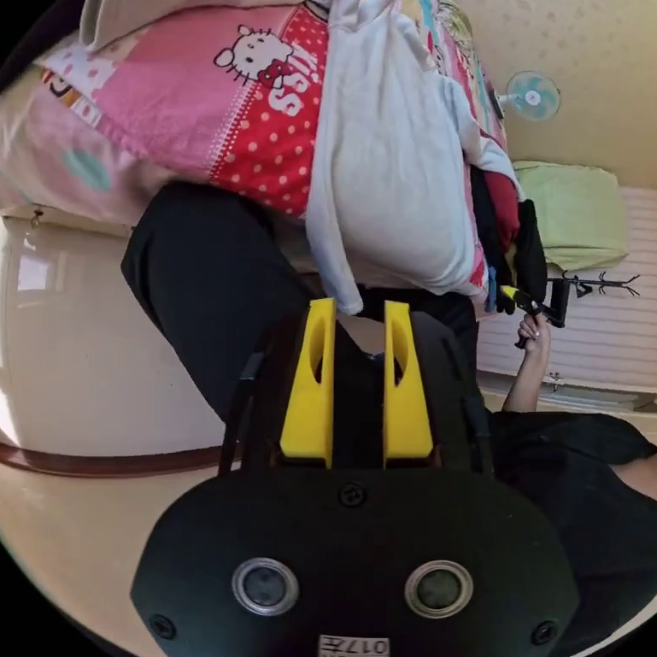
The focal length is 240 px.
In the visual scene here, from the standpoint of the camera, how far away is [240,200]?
0.29 metres

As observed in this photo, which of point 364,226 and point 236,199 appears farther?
point 364,226

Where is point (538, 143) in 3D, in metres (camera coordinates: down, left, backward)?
(-2.128, -2.383, -1.531)

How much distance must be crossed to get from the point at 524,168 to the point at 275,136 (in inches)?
142.30

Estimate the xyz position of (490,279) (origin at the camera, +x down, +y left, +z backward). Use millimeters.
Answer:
(-227, -785, -978)

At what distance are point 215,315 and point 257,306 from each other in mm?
48

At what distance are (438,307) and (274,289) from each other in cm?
73.6

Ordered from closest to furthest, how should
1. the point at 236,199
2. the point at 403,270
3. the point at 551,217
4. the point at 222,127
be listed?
the point at 222,127
the point at 236,199
the point at 403,270
the point at 551,217

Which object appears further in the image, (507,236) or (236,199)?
(507,236)

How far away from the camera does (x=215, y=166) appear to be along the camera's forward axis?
0.731 ft

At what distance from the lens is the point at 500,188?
672mm

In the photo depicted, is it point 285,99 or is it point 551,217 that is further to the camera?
point 551,217

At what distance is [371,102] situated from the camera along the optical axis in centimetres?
30.5

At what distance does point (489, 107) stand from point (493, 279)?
1.43 m

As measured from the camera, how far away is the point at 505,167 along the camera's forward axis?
64.1 cm

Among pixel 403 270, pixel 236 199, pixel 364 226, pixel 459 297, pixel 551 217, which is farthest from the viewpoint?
pixel 551 217

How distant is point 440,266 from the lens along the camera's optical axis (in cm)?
60.5

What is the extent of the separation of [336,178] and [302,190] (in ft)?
0.18

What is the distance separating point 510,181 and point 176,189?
110.2 cm

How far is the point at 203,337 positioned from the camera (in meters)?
0.25

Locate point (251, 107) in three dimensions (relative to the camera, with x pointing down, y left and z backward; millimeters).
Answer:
(-249, 100, -198)

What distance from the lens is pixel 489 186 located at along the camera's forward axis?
0.70 m

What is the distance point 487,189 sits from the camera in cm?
70.8
